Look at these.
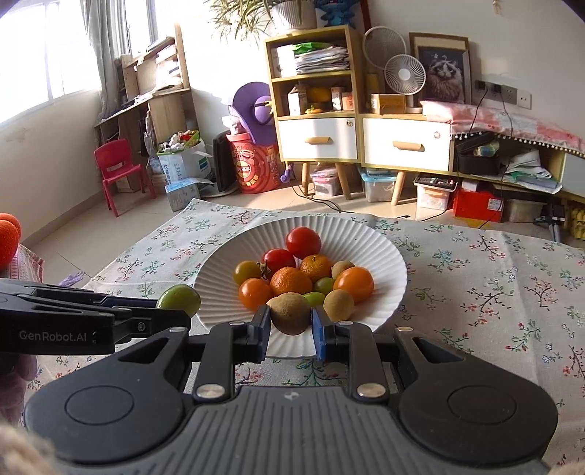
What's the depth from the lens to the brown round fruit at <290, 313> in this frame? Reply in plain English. In this image, the depth of the brown round fruit at <290, 313> is roughly 14.1 cm.
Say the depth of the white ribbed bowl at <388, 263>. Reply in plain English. By my estimate, the white ribbed bowl at <388, 263> is 25.9 cm from the camera.
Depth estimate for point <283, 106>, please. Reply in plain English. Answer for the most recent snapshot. Point <283, 106> appears at a camera distance of 113.8 cm.
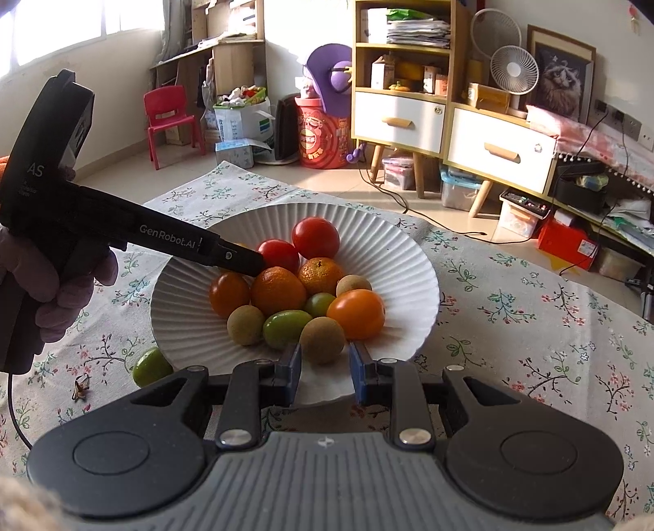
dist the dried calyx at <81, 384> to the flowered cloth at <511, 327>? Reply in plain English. The distance of the dried calyx at <81, 384> from the flowered cloth at <511, 327> is about 35.8 cm.
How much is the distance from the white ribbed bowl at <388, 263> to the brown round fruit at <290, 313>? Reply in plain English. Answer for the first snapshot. Measured point to point, the white ribbed bowl at <388, 263> and the brown round fruit at <290, 313> are 15.4 cm apart.
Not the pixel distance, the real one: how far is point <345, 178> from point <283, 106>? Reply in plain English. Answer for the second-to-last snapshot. The Euclidean distance from point <345, 178> to point <283, 106> measures 44.4 cm.
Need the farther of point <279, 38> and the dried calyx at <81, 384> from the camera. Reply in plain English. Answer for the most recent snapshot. Between the dried calyx at <81, 384> and point <279, 38>, the one that lies farther from the camera is point <279, 38>.
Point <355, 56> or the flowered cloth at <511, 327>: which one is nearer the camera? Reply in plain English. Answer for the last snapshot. Comparing point <355, 56> and the flowered cloth at <511, 327>, the smaller distance from the camera belongs to the flowered cloth at <511, 327>.
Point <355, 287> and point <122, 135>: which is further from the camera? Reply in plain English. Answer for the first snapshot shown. When point <355, 287> and point <122, 135> are compared by camera distance, the farther is point <122, 135>.
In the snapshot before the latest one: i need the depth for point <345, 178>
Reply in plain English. The scene depth at point <345, 178> is 120.8 cm.
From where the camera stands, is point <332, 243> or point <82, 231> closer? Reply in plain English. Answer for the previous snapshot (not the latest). Between point <332, 243> and point <82, 231>, the one that comes first in depth is point <332, 243>.
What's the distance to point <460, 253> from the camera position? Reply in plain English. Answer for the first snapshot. Seen from the camera, point <460, 253> lies at a depth of 30.0 cm.
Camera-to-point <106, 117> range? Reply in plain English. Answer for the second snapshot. Measured from the camera, point <106, 117> is 161.3 cm away.
